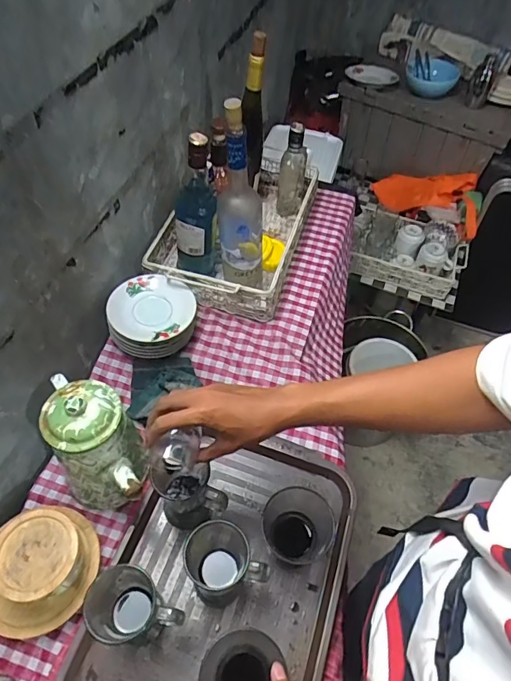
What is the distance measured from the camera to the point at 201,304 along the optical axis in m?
0.87

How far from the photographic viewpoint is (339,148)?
149.6 centimetres

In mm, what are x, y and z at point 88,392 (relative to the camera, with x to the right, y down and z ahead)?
(-209, 65, 564)

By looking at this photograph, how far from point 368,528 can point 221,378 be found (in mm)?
876

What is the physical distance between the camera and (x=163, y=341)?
0.74m

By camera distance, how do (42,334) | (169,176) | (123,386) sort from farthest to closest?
1. (169,176)
2. (123,386)
3. (42,334)

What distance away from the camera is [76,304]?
716mm

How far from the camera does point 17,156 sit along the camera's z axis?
1.689ft

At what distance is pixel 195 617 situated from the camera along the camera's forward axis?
0.60 m

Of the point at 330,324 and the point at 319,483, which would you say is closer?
the point at 319,483

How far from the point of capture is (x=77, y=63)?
0.56 metres

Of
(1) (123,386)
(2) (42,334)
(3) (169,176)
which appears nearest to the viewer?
(2) (42,334)

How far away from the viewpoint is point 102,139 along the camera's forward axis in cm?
66.1

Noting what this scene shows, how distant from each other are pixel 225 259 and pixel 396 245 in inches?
31.81

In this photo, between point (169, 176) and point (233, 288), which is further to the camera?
point (169, 176)

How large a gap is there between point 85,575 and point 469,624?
480 millimetres

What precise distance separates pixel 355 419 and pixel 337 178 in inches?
60.96

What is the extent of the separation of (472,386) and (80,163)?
56.9cm

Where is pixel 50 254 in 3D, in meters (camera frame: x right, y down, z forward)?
(-0.283, -0.119, 0.623)

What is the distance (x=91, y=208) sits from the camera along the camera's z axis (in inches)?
27.12

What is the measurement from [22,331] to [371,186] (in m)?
1.45

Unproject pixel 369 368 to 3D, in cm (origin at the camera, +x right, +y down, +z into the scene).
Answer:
(36.8, 9.1, 145.8)
